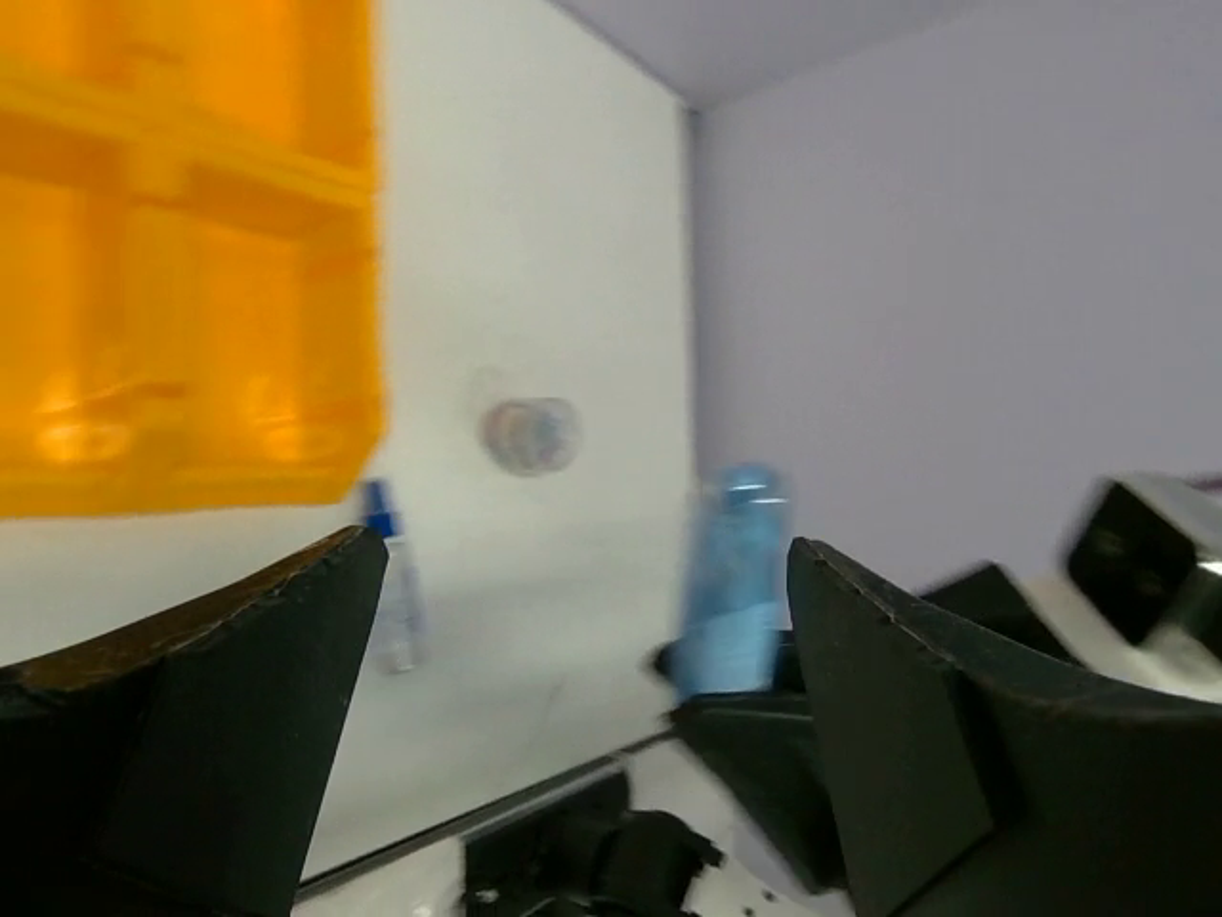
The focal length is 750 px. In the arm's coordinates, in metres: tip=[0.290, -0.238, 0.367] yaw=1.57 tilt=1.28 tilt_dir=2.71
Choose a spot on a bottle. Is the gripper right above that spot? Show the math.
Bottle: at (728, 644)
Where the gripper would land: (6, 570)
Offset right in the picture: about 0.050 m
Offset up in the picture: about -0.020 m
Picture right, in the arm's axes = (cos(yaw), sin(yaw)) = (cos(1.57), sin(1.57)) = (0.001, 1.000)
Picture up, in the arm's axes = (-sin(yaw), cos(yaw)) = (-1.000, 0.001)
Move = offset right * picture right + offset up * picture up = 0.050 * (0.001, 1.000) + (-0.020) * (-1.000, 0.001) = (0.020, 0.050) m
New position = tip + move = (0.290, -0.238) + (0.020, 0.050) = (0.310, -0.188) m
Length of the move = sqrt(0.020^2 + 0.050^2) = 0.054 m
Lined up (within 0.02 m)? 0.054 >= 0.02, so no
